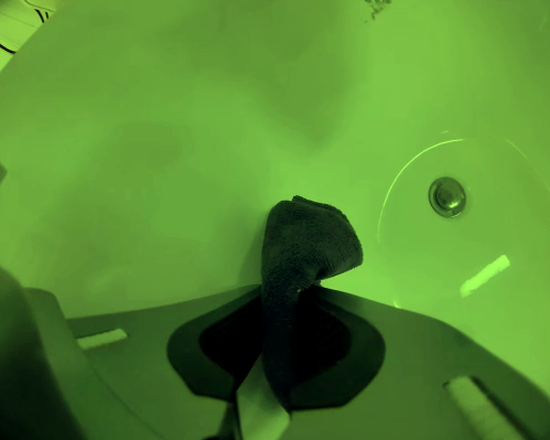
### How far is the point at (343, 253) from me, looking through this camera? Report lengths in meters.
0.104m

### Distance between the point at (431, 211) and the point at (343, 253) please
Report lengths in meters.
0.243m

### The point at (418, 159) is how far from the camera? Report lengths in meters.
0.200m

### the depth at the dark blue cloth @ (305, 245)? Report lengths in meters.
0.101m

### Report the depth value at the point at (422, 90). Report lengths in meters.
0.137m

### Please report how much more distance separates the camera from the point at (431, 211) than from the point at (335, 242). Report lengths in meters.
0.108m

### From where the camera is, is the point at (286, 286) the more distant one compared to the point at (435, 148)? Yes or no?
no

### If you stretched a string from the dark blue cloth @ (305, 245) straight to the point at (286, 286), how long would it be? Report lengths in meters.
0.027m

